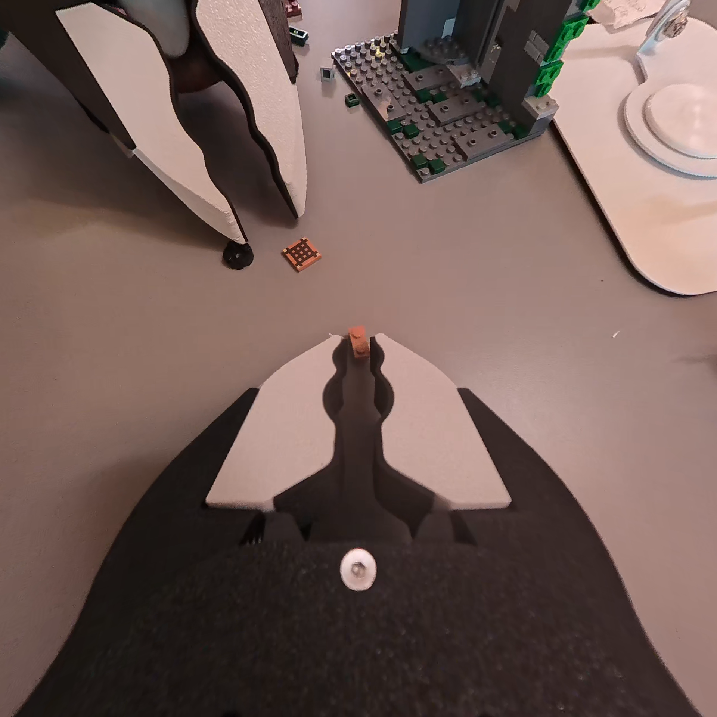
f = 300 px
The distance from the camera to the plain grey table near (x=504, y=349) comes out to one hundred sixty millimetres.
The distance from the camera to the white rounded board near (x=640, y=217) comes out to one hundred eighty-two millimetres.
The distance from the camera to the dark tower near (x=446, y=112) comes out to one hundred ninety-seven millimetres.
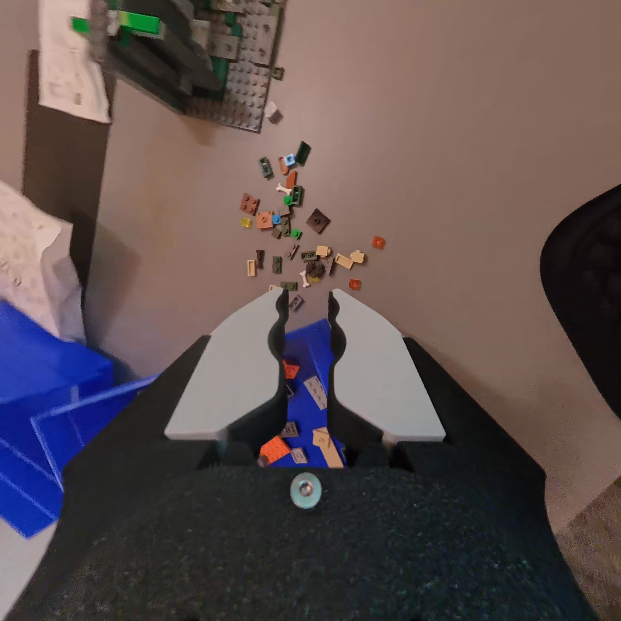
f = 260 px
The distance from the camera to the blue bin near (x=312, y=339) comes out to two hundred one millimetres.
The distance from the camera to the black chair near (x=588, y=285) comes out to one hundred sixty-eight millimetres.
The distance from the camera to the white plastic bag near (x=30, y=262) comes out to two hundred ninety-one millimetres.
